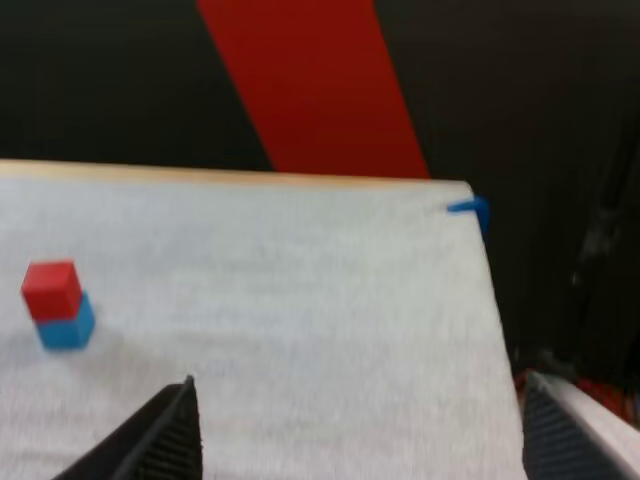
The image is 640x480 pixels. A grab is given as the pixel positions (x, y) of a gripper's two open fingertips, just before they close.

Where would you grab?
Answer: [[21, 302], [90, 296]]

